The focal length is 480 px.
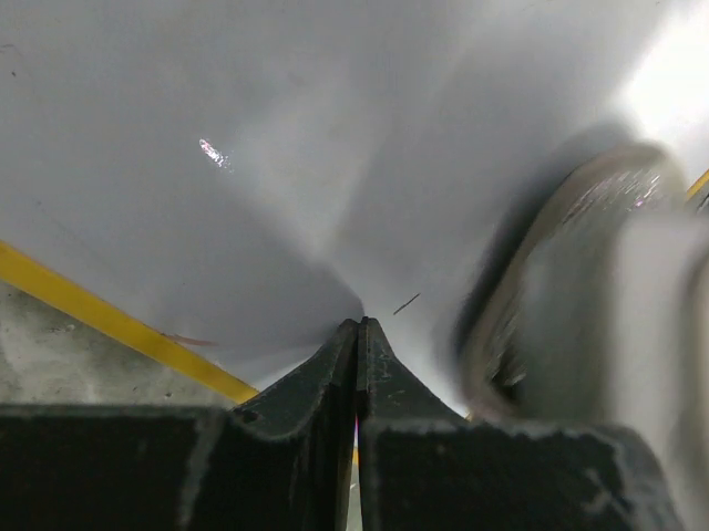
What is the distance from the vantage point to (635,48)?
0.16m

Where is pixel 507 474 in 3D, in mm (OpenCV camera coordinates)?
(10, 14, 31)

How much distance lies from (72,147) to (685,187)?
0.820 feet

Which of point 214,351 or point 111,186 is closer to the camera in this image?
point 111,186

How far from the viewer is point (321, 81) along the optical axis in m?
0.11

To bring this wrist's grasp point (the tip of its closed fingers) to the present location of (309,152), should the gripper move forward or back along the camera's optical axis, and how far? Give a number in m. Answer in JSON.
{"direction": "back", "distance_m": 0.033}

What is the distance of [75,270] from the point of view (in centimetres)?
10.1

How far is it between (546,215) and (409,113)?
72 millimetres

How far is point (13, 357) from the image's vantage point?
105mm

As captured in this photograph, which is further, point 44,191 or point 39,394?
point 39,394

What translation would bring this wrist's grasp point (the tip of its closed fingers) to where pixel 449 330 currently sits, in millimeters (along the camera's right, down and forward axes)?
(37, 7, 39)

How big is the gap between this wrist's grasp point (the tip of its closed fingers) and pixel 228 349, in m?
0.04

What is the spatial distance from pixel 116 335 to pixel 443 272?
0.338 ft

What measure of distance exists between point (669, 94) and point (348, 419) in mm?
185

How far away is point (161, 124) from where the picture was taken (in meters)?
0.10

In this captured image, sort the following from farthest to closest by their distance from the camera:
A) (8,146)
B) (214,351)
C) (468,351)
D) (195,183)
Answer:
(468,351)
(214,351)
(195,183)
(8,146)

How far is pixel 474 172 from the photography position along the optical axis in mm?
150

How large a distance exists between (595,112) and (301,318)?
12.7cm

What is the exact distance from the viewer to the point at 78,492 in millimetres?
31

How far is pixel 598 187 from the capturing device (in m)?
0.17

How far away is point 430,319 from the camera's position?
6.96 inches

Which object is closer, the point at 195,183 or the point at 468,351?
the point at 195,183

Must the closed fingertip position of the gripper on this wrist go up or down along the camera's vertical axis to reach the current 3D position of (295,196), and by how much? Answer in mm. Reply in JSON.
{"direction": "up", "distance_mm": 36}

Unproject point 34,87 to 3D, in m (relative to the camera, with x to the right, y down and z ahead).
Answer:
(-0.054, -0.030, 0.083)

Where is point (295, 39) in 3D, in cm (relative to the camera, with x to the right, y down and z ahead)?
(-1.2, -4.8, 10.1)

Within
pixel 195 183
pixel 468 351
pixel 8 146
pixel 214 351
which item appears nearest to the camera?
pixel 8 146
